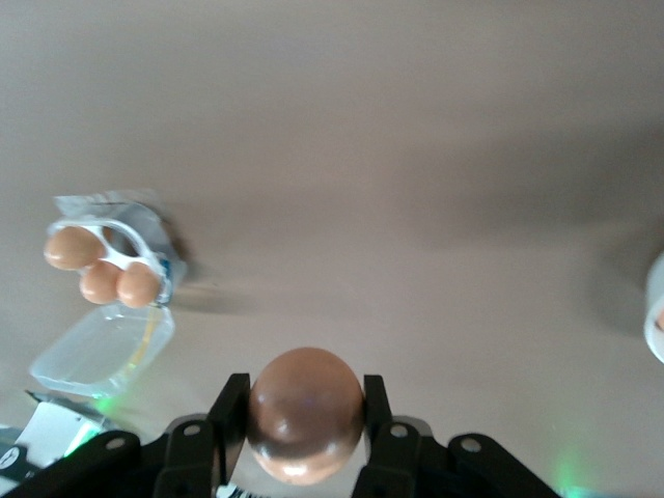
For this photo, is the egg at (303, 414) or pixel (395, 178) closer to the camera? the egg at (303, 414)
